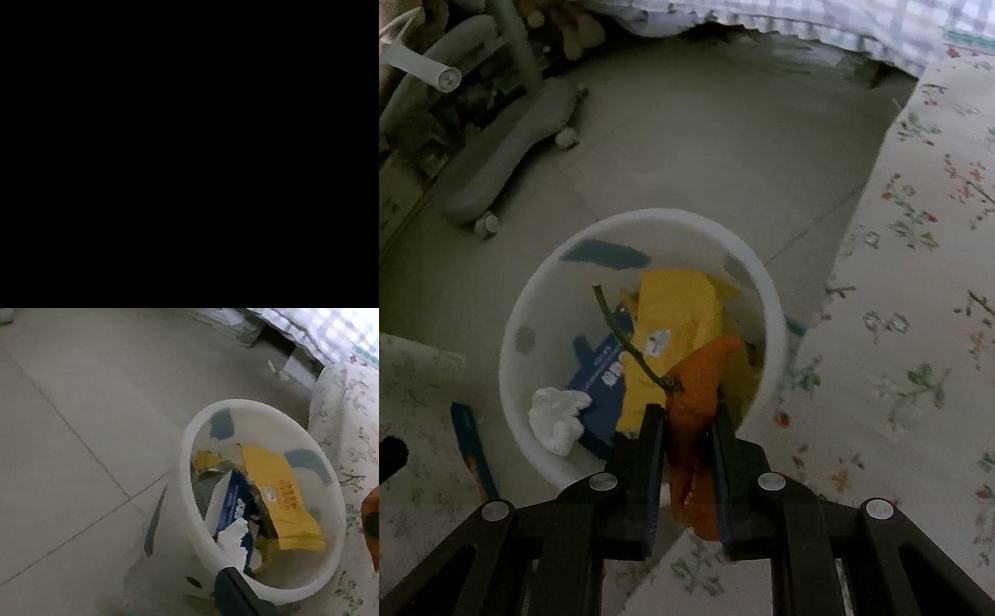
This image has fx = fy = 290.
Query: depth of the white bin @ column 261, row 496
In m, please. Roughly is fine. Leave out the unit.
Result: 0.24
Query: What's the distance from my viewpoint to pixel column 52, row 315 in m? Roughly is fine. Leave out the unit.
Result: 0.67
Query: quick q: pixel column 111, row 588 under 0.8 m from the cam?
Result: yes
